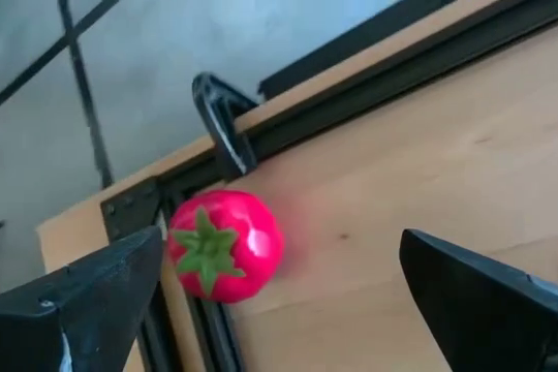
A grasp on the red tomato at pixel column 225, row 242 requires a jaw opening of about 62 mm.
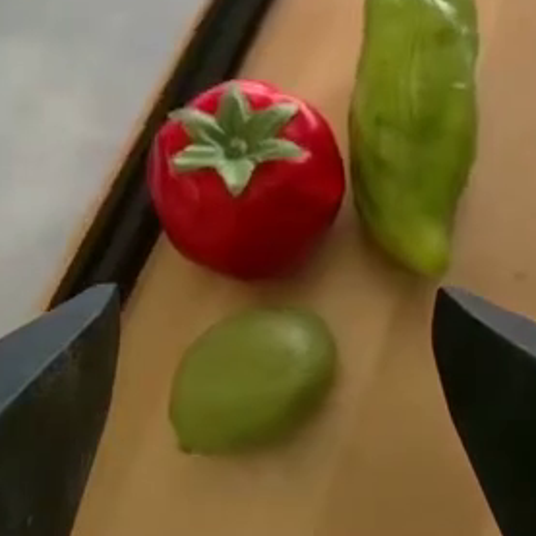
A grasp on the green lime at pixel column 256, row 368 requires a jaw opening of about 50 mm.
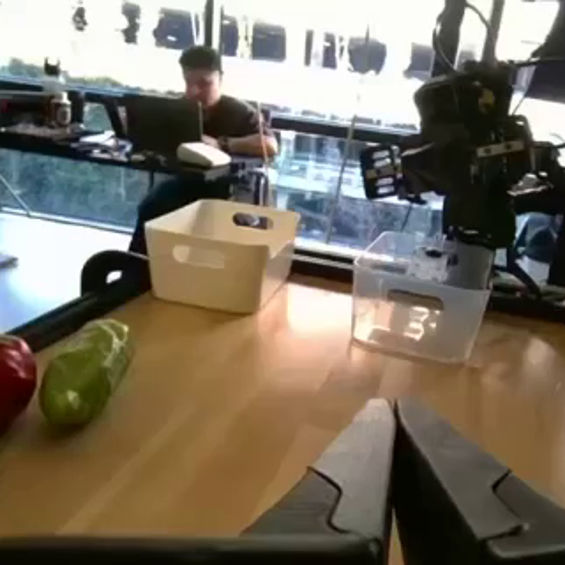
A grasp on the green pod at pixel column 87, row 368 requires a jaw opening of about 44 mm.
